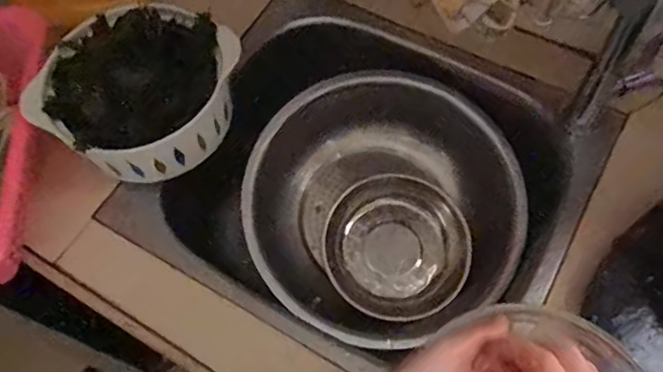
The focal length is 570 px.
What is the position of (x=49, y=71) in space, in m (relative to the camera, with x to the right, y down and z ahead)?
(-0.268, -0.109, 0.539)

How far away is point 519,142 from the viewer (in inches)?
25.73

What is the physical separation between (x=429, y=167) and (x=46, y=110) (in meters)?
0.42

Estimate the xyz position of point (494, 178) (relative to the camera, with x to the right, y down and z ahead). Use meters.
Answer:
(0.192, -0.009, 0.668)

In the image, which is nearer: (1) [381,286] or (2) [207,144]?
(2) [207,144]

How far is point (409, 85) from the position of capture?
0.66m

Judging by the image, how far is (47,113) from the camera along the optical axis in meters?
0.53

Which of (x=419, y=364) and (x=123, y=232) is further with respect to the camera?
(x=123, y=232)

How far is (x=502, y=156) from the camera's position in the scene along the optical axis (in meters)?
0.66

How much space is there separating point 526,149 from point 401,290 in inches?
8.55

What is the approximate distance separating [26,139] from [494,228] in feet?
1.67

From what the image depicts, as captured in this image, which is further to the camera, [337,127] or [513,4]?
[337,127]

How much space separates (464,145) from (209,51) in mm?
314

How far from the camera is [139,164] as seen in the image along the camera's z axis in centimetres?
51.7

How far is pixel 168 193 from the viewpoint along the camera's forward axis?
0.59m

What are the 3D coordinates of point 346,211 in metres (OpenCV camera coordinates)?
(0.018, 0.030, 0.664)

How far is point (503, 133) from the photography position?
66.0cm

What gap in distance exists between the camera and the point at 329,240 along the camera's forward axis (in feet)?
2.17

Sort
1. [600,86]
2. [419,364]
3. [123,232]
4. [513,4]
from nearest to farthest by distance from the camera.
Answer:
1. [419,364]
2. [513,4]
3. [600,86]
4. [123,232]

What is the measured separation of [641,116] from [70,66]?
0.59 metres

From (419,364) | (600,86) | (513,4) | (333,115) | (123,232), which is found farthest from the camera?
(333,115)

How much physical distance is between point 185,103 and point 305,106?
5.72 inches

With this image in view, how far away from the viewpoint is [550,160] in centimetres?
62.9
